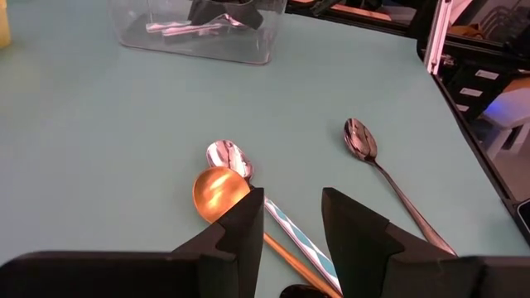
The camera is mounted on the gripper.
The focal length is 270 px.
Question: After a 90-degree clockwise rotation of the image, is the gold spoon at pixel (221, 187) positioned below or above the silver spoon at pixel (359, 140)?
Answer: above

Question: Suppose the robot is aiming for the thin handle at pixel (429, 233) but is positioned above the gold spoon at pixel (221, 187) by mistake. To fix this, should it move right or left?
Answer: right

Question: With pixel x growing to the right, is the silver spoon at pixel (359, 140)'s x-coordinate larger or smaller than the gripper's in the camera image?
Answer: larger

Question: If the thin handle at pixel (429, 233) were slid right in the camera's view with the gripper held still, would the two get closer?
Answer: no

